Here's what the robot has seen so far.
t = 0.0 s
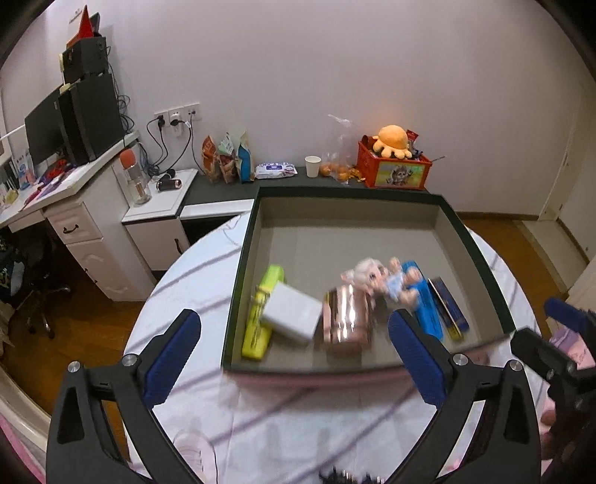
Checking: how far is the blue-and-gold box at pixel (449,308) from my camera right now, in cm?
20.7 cm.
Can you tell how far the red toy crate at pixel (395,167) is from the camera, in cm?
92.8 cm.
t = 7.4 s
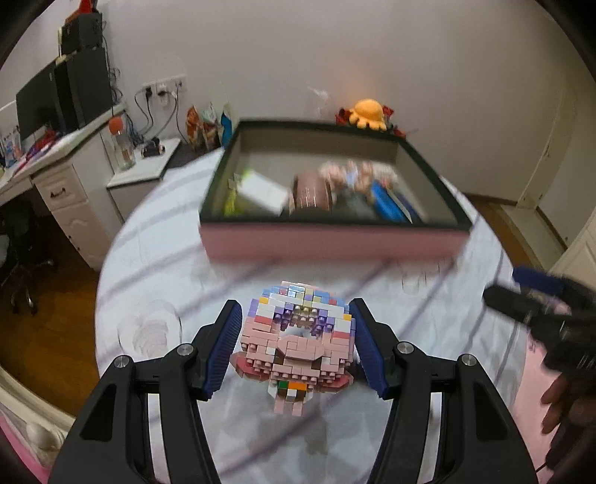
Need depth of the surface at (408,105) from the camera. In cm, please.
103.7 cm.
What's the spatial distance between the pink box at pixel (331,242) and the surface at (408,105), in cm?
133.0 cm.
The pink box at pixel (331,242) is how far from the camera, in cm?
20.4 cm.
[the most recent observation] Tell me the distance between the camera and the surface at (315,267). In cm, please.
22.0 cm.
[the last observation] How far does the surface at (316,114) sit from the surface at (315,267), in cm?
100.9 cm.
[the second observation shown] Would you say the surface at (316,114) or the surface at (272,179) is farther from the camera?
The surface at (316,114).
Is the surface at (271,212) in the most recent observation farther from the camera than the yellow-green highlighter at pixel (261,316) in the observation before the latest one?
Yes.
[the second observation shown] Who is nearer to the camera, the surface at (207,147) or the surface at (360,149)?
The surface at (360,149).
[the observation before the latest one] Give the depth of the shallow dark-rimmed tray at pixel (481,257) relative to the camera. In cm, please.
20.9 cm.
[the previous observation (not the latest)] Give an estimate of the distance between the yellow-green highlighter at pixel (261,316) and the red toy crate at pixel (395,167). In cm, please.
97.7 cm.
